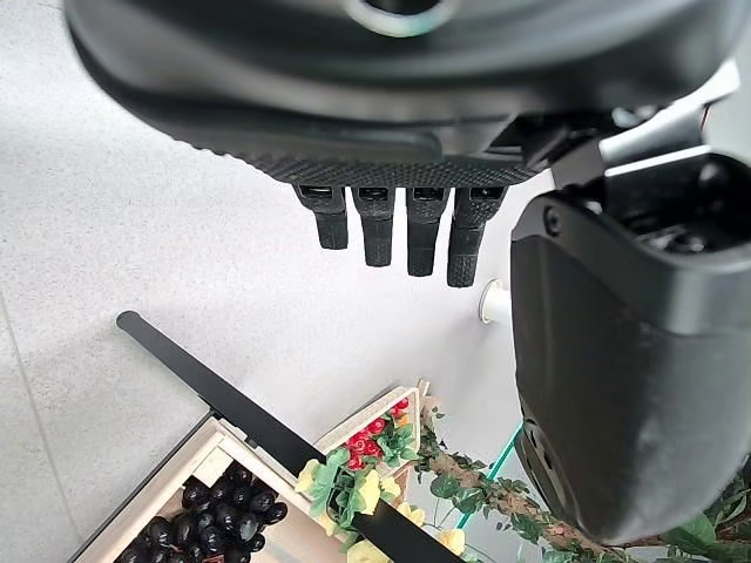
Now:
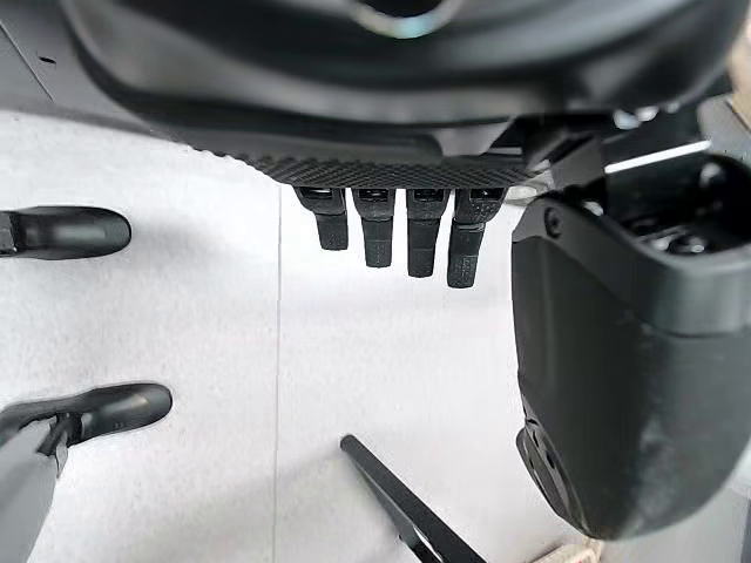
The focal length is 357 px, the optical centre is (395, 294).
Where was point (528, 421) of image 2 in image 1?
on the gripper
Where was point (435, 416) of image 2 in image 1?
[251, 287]
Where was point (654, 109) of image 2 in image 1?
on the gripper
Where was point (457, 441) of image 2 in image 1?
[281, 311]
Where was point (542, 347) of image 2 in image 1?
on the gripper
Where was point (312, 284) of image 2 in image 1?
[16, 107]
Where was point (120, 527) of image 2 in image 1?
out of view
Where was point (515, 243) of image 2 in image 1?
on the gripper
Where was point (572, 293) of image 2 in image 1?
on the gripper
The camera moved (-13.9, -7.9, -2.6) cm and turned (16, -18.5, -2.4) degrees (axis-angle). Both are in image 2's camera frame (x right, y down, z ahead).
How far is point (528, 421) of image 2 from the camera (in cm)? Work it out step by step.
Match in image 1: it moves with the camera, so can't triangulate
Estimated depth ~ 9.3 cm
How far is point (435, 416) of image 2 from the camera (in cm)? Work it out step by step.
Match in image 1: (251, 287)
Lens distortion: small
Without the rotation = (251, 287) rotated by (-16, 18.5, 2.4) degrees = (370, 383)
Parallax in x = 370 - 435 = -65 px
Pixels from centre = 370 - 395 = -25 px
Depth = (focal length * move right - pixels from centre * move ahead) / parallax = (357 * (-13.9) - (-25) * (-2.6)) / (-65) = (-4962.3 - 65) / (-65) = -5027.3 / (-65) = 77.3 cm
